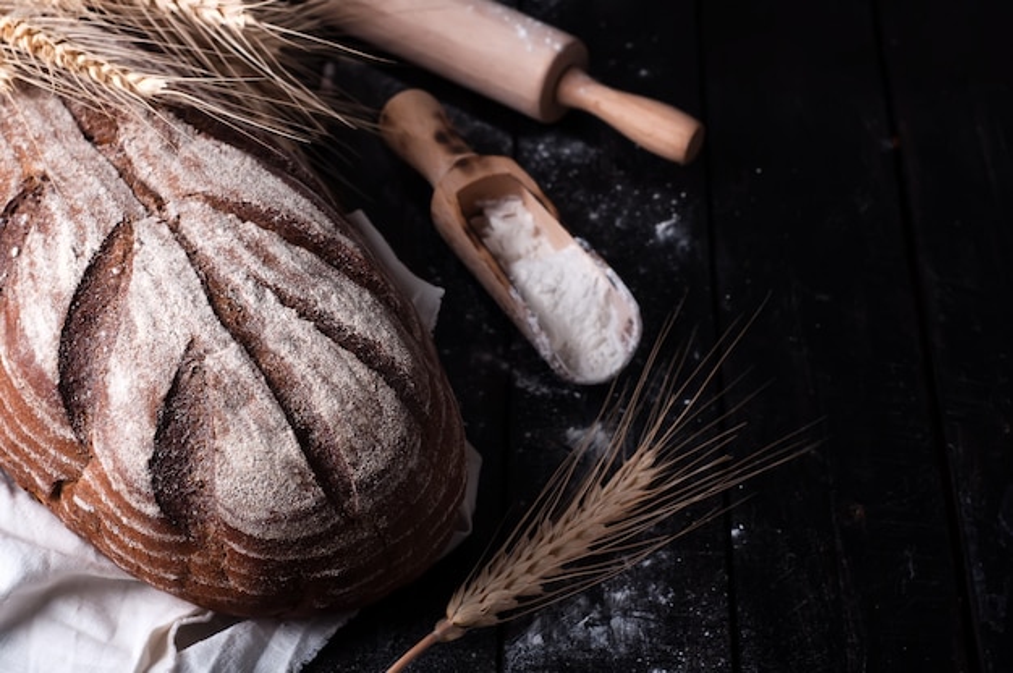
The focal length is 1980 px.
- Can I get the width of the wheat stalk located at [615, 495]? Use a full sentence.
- The wheat stalk located at [615, 495] has a width of 5.2 centimeters.
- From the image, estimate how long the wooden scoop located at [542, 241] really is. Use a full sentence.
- In the real world, the longest dimension of the wooden scoop located at [542, 241] is about 15.3 centimeters.
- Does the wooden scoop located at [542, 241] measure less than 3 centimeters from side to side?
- no
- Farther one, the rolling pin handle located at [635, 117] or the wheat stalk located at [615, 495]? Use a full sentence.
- Of the pair the rolling pin handle located at [635, 117] and the wheat stalk located at [615, 495], the one farther out is the rolling pin handle.
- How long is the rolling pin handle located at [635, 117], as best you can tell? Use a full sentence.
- The real-world length of the rolling pin handle located at [635, 117] comes to approximately 6.9 centimeters.
